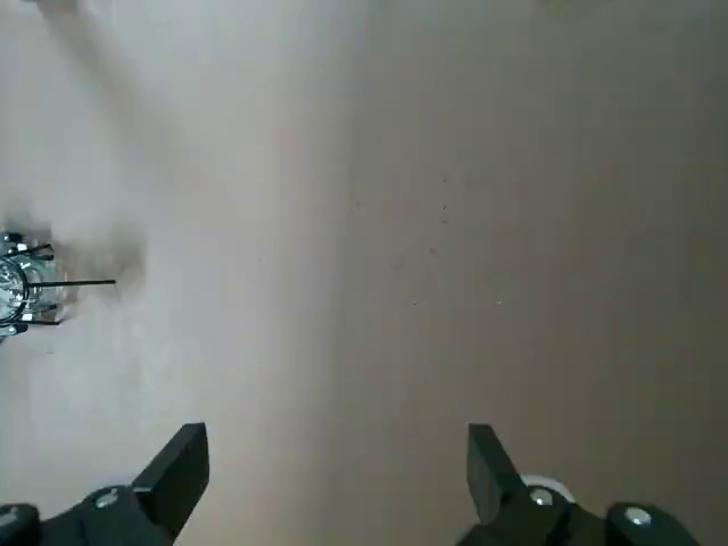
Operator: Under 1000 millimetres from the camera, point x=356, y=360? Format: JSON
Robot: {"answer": true}
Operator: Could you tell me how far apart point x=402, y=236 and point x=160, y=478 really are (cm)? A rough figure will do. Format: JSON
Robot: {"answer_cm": 52}
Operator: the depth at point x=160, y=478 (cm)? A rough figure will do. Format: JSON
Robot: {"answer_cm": 11}
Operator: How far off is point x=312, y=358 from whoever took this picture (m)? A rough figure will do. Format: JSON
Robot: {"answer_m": 0.62}
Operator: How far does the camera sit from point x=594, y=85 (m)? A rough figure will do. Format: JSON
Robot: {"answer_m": 0.58}
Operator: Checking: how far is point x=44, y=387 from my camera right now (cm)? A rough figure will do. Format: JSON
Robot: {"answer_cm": 65}
